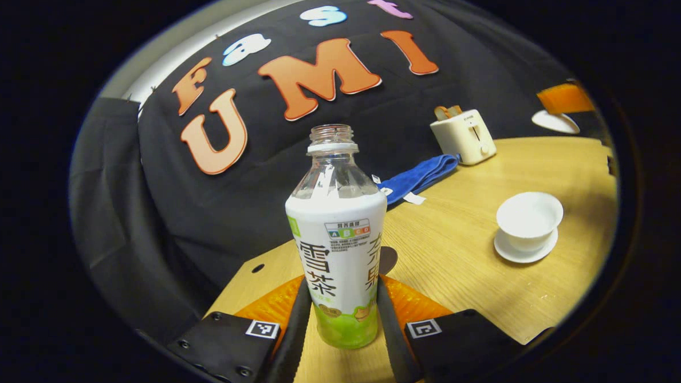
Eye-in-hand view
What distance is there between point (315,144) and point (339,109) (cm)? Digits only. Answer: 53
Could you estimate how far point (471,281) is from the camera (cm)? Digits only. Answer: 16
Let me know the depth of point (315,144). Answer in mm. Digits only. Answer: 101
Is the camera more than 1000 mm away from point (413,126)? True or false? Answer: False.
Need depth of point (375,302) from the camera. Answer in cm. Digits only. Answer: 11
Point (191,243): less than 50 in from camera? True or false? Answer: True.
